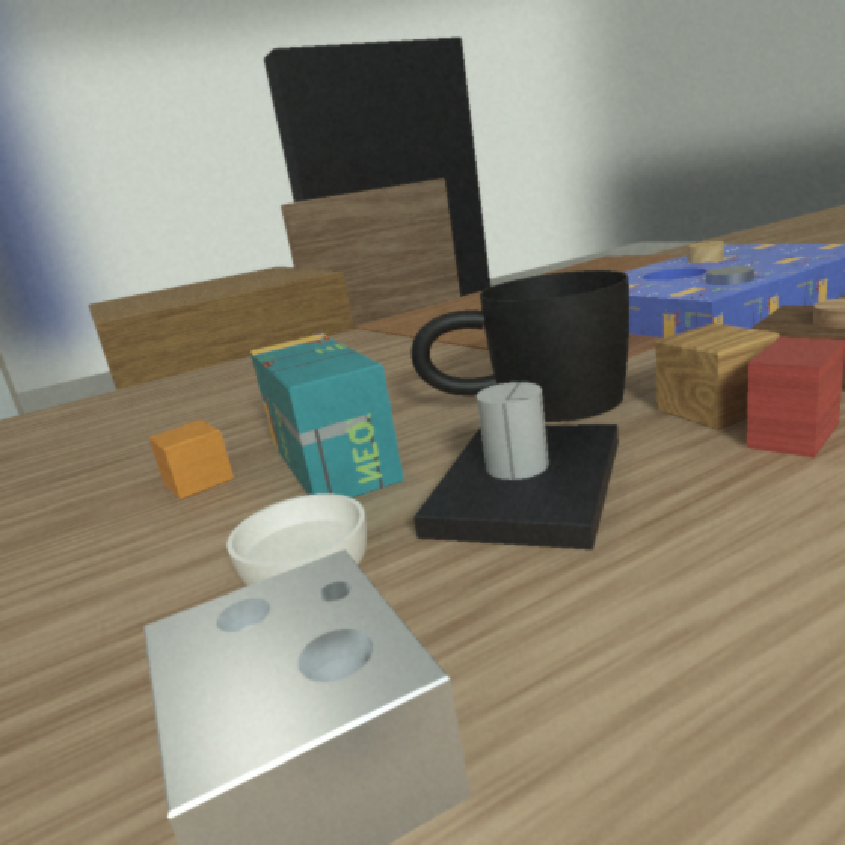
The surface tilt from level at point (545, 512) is 0 degrees.
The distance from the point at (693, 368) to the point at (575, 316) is 57 millimetres.
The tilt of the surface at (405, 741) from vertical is 0 degrees.
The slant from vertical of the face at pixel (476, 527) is 2 degrees.
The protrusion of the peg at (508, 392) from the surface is 32 millimetres.
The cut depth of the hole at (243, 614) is 5 millimetres.
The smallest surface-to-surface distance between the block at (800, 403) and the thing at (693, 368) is 5 millimetres.
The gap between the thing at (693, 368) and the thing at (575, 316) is 17 millimetres.
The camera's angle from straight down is 70 degrees.
